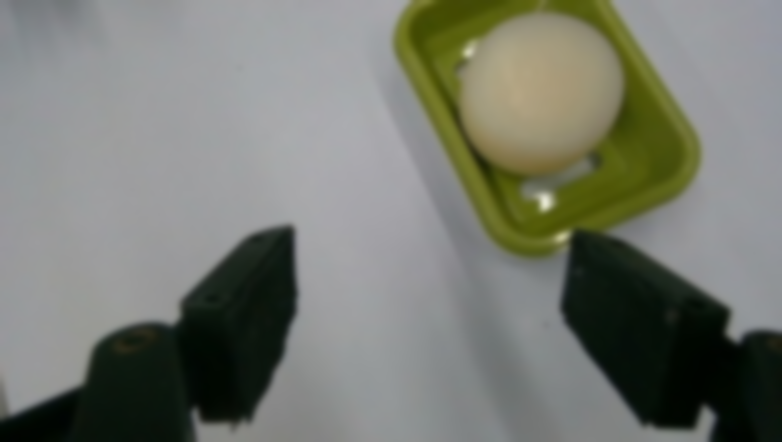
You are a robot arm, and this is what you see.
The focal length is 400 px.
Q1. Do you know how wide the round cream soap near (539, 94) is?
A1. 6.7 cm

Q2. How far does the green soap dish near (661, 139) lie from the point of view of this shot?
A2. 16.8 cm

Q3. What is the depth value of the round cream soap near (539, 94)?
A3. 15.6 cm

